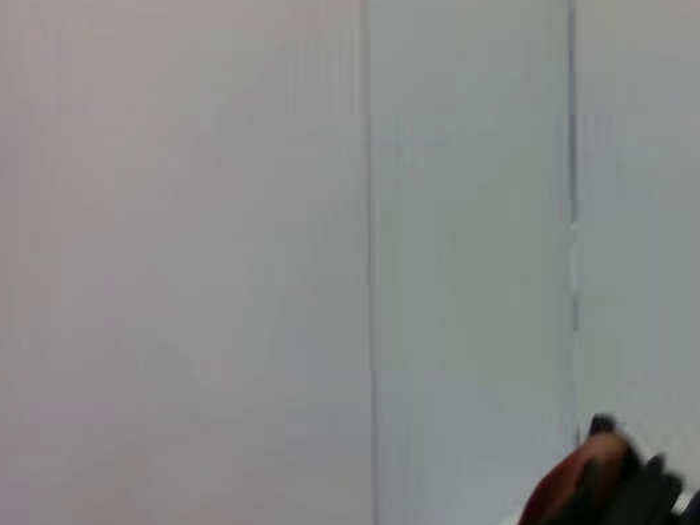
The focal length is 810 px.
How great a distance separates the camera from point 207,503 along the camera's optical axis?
522 millimetres

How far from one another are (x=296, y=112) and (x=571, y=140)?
46.6 cm

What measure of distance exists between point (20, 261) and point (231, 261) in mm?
144

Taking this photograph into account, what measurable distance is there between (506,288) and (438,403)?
16.1 centimetres

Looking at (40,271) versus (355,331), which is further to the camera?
(355,331)

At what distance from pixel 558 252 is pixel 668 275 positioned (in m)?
0.120

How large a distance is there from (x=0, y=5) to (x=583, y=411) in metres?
0.766

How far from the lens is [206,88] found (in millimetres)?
520

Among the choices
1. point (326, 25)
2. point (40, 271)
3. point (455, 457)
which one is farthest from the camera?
point (455, 457)

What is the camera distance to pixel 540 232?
0.888 m

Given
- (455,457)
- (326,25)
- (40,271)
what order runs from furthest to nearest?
1. (455,457)
2. (326,25)
3. (40,271)

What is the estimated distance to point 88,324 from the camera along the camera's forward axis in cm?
45.6

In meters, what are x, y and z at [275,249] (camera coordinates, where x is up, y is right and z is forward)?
(0.009, -0.052, 0.568)

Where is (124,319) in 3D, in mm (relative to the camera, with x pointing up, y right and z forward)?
(-33, -130, 474)

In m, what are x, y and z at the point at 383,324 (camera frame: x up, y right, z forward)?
(-0.051, 0.027, 0.667)

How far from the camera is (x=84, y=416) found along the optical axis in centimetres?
45.5

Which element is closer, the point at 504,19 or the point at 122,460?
the point at 122,460

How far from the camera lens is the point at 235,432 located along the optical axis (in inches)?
21.23

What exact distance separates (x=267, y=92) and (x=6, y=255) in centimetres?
21.6

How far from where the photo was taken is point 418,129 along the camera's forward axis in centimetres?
70.3

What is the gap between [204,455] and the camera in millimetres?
520

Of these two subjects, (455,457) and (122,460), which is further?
(455,457)

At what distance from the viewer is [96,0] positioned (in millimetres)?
461
